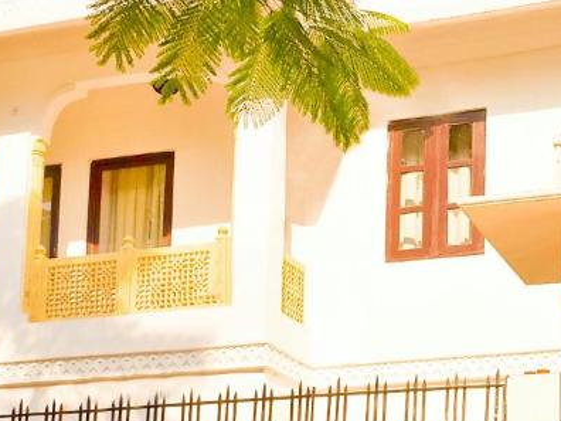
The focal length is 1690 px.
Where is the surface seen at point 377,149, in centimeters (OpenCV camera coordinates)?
(85, -54, 1491)

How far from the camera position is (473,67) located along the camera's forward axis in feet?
48.3

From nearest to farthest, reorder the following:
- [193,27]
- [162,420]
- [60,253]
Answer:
[193,27] < [162,420] < [60,253]

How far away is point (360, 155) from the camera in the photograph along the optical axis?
15.1 meters

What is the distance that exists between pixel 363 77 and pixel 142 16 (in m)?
0.80

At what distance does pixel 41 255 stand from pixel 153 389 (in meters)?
1.80

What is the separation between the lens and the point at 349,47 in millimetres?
5959

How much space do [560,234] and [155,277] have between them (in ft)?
16.1

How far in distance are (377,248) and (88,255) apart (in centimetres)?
270

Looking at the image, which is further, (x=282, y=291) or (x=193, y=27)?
(x=282, y=291)

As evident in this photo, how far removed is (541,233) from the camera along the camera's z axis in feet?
35.9

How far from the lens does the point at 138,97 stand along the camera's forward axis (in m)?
16.4

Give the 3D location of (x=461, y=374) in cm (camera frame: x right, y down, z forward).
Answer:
(151, 137, 1407)

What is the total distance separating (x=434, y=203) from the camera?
1460 cm

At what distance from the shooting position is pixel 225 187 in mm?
15877

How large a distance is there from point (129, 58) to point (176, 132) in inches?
396

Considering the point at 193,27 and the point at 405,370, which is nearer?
the point at 193,27

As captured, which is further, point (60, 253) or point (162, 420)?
point (60, 253)

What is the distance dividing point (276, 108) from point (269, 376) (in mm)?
8319

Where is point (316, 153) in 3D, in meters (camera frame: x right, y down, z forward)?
(0.33, -0.51, 15.28)

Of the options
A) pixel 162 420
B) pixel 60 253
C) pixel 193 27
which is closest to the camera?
pixel 193 27

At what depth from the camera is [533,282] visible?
472 inches

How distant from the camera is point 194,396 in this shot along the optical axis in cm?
1424
